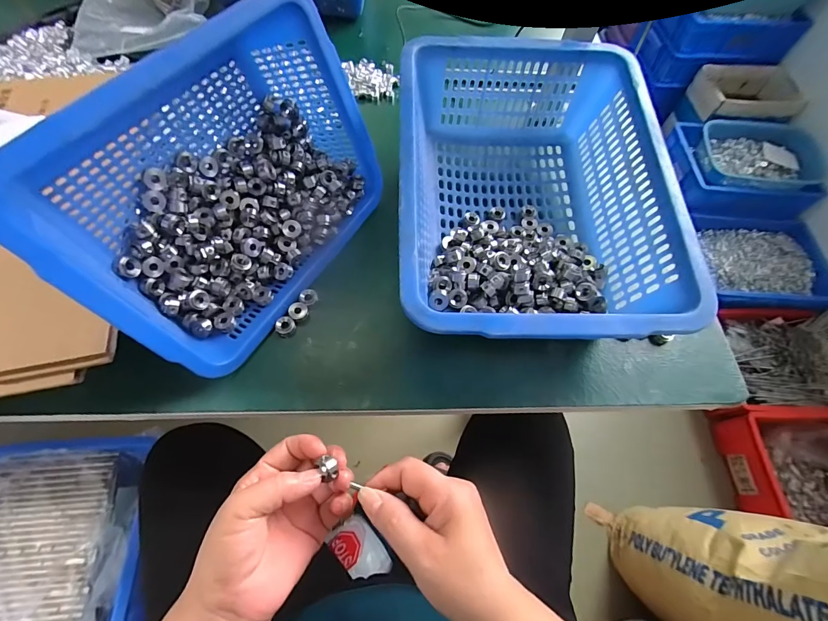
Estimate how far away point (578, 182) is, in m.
0.361
